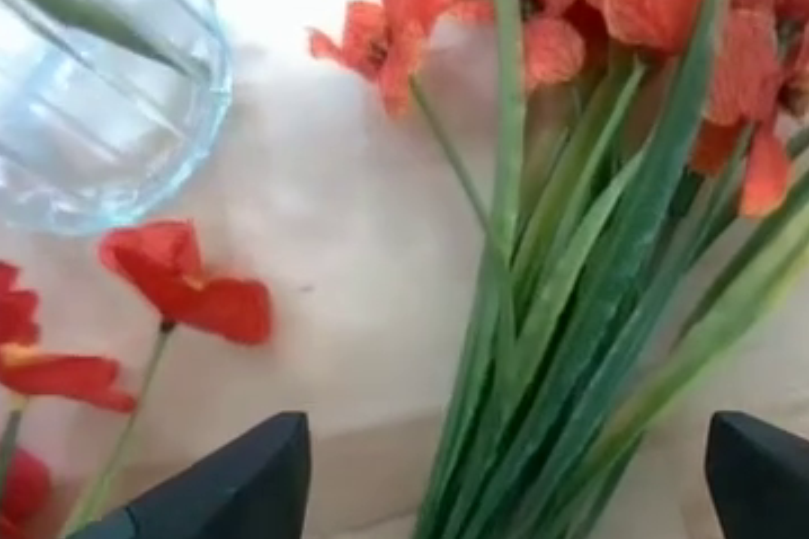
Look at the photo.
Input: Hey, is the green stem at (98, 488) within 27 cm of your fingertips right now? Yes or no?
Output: yes
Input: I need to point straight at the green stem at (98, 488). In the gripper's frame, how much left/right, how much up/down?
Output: 9.3 cm to the left and 3.9 cm down
